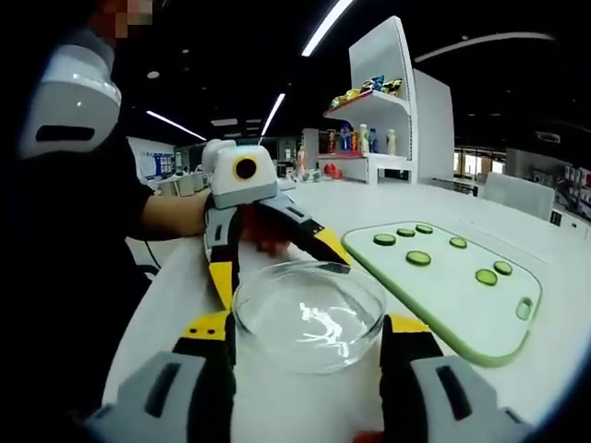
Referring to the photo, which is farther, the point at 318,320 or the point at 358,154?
the point at 358,154

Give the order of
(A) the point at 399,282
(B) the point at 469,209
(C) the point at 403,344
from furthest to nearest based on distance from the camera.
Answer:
(B) the point at 469,209 → (A) the point at 399,282 → (C) the point at 403,344

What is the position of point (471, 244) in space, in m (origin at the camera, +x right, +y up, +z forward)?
(0.272, -0.036, 0.234)

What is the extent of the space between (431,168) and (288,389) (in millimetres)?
3543

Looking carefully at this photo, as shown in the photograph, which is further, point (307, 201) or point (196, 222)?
point (307, 201)

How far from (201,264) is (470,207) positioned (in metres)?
0.781

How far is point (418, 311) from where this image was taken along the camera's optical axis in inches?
5.30

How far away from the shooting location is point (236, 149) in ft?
0.627

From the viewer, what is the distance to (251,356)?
0.104m

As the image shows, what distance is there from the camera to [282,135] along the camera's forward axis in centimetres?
649.9

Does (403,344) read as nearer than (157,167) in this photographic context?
Yes

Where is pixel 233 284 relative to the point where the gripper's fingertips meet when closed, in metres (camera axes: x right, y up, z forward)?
(-0.068, 0.007, 0.009)

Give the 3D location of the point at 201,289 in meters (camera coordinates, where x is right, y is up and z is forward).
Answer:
(-0.111, -0.071, 0.176)

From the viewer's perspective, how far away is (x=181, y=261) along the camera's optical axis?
23.1 centimetres

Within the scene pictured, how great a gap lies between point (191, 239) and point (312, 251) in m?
0.243

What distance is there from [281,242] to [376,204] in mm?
367

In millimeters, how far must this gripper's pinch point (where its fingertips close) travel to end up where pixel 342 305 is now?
18

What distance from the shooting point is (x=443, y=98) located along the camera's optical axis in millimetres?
2489

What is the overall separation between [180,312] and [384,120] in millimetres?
1479

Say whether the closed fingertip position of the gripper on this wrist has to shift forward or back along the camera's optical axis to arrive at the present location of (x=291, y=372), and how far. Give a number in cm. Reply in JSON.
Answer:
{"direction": "back", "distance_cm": 3.6}

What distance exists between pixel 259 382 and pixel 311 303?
7.2 centimetres

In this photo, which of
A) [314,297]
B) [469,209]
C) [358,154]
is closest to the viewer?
[314,297]

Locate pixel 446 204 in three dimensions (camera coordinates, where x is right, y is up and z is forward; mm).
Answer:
(478, 61, 538)

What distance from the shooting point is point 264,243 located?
0.857 ft

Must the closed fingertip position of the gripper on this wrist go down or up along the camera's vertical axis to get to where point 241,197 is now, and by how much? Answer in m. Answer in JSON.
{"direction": "up", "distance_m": 0.083}

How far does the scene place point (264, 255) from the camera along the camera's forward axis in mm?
256

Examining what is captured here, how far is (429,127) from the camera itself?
2528 mm
